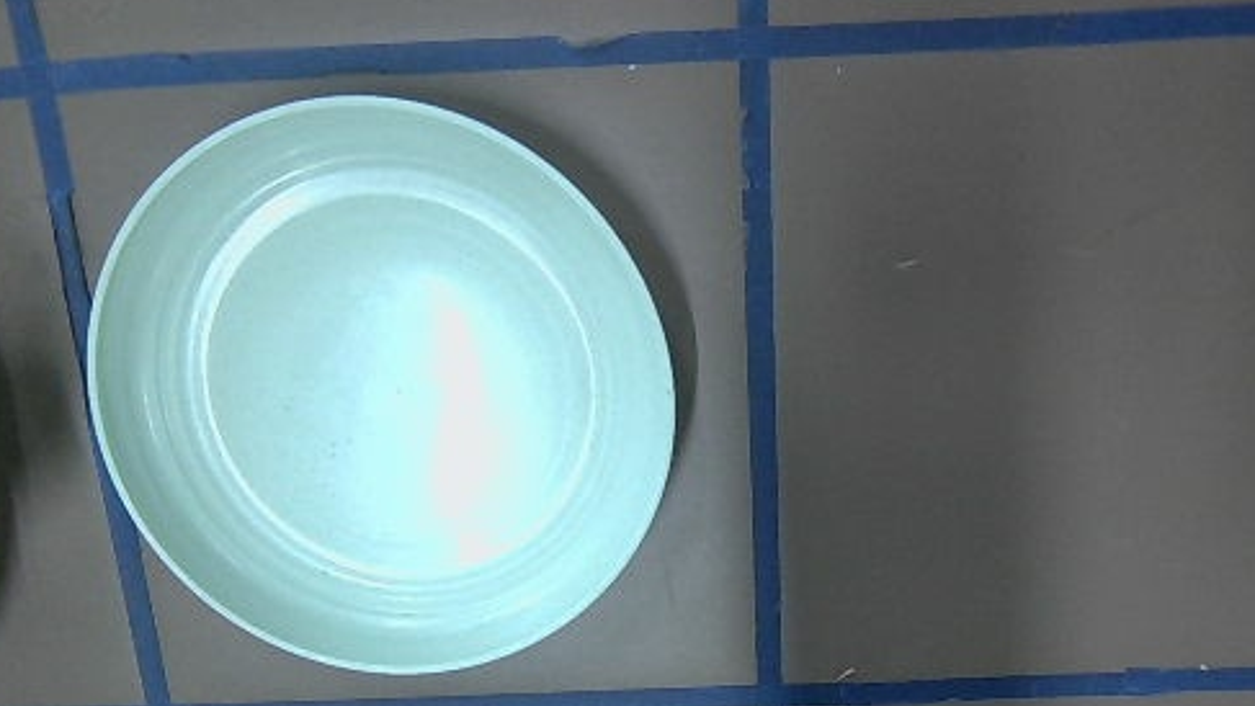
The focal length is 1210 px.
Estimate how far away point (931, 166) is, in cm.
40.6
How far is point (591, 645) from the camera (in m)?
0.463
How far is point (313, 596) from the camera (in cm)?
44.4
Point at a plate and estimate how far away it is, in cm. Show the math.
Location: (382, 400)
Edge pixels: (166, 171), (594, 599)
Apparent span = √((594 − 166)² + (599 − 171)²) = 605 px
Real span ≈ 19.8 cm
Distance = focal length × real span ÷ apparent span = 1210 × 19.8 ÷ 605 = 39.6 cm
